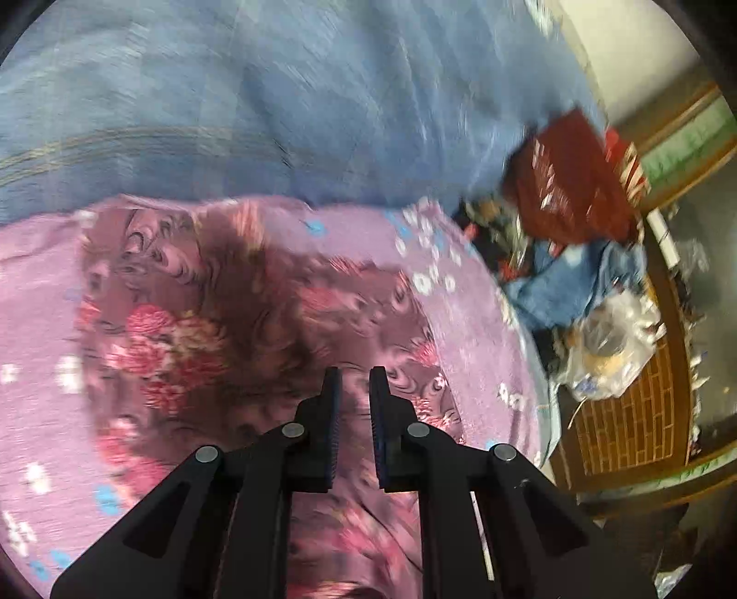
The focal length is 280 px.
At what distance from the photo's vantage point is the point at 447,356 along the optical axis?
274 millimetres

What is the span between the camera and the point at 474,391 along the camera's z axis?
27.3cm

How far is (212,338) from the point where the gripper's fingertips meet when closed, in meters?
0.11

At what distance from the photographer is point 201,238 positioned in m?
0.20

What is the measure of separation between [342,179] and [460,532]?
0.957 feet

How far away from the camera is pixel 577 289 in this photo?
386mm

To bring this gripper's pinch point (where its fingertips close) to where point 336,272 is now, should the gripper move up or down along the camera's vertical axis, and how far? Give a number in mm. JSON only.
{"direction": "up", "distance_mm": 63}

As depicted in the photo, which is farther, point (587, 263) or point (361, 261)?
point (587, 263)

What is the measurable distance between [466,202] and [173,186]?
1.351 feet

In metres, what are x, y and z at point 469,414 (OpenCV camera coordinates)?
(0.115, 0.115, 0.258)

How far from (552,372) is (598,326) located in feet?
0.44

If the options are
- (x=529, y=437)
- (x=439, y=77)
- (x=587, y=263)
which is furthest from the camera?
(x=587, y=263)

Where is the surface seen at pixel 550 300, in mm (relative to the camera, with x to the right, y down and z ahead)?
(320, -3, 391)

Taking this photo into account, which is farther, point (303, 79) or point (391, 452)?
point (303, 79)

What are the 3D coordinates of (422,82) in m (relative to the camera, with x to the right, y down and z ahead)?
(0.066, -0.221, 0.216)

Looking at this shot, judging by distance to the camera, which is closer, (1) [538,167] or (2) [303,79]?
(2) [303,79]

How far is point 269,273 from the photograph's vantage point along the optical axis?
22.1 centimetres

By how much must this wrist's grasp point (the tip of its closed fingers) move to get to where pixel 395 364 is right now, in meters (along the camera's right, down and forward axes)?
(0.033, 0.017, 0.103)

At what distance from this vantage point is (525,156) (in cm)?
34.7

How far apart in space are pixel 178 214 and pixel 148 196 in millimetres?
34

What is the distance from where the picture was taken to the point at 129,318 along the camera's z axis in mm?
146

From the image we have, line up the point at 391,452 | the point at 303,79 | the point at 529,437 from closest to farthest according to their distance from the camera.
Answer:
the point at 391,452
the point at 303,79
the point at 529,437

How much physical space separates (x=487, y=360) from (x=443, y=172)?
9.61 inches

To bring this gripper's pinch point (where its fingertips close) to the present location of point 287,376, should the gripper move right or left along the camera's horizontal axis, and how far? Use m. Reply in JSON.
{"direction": "left", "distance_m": 0.049}

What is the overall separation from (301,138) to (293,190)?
2.20 inches

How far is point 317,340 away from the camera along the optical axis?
0.21 meters

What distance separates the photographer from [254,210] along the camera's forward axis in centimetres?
24.1
